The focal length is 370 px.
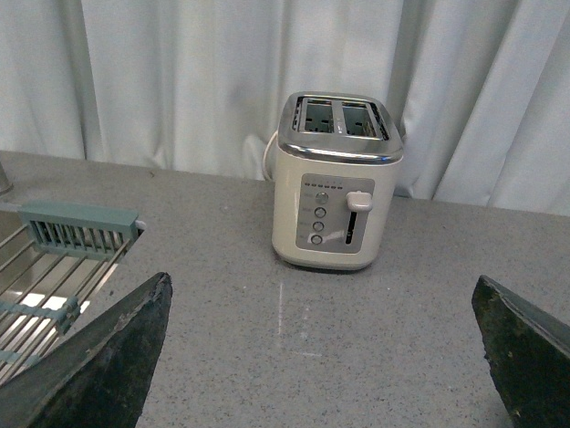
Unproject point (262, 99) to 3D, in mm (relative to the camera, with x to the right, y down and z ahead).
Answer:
(-40, -200, 636)

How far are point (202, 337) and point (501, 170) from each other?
568 millimetres

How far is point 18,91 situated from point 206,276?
53.4cm

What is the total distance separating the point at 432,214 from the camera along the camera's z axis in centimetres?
64.6

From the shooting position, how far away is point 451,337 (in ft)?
1.38

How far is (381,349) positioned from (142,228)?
1.301 ft

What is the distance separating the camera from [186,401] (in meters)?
0.34

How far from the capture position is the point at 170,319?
1.361 feet

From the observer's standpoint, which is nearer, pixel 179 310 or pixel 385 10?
pixel 179 310

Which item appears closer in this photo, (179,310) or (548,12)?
(179,310)

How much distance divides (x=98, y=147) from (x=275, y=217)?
46.6 centimetres

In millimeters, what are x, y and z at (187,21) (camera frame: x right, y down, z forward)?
(-153, -301, 570)

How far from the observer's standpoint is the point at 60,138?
0.71 m

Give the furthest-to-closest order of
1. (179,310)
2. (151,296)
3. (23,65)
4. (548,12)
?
(23,65)
(548,12)
(179,310)
(151,296)

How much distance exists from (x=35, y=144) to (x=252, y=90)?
1.541 feet

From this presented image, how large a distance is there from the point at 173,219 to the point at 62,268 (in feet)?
0.62

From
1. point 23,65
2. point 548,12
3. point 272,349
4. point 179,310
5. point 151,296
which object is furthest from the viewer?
point 23,65

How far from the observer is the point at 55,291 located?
1.692 ft

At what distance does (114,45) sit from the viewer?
1.960 ft

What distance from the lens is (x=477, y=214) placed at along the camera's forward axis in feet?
2.14

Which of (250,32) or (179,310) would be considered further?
(250,32)

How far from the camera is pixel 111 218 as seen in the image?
570 millimetres

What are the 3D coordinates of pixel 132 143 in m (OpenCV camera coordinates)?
(-0.293, -0.135, 0.701)
